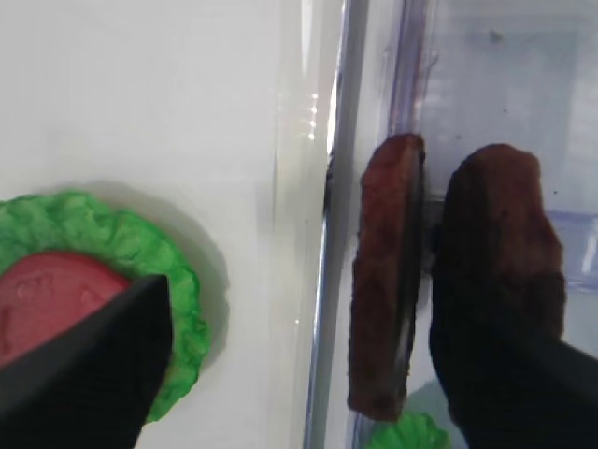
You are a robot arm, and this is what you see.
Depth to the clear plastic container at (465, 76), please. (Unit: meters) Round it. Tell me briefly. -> Around 0.19 m.
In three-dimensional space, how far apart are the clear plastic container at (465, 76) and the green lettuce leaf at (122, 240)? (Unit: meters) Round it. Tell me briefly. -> Best guess: 0.16 m.
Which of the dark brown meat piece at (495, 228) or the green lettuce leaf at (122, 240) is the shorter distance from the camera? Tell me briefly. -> That would be the dark brown meat piece.
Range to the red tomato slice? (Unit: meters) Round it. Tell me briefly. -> That's 0.19 m.
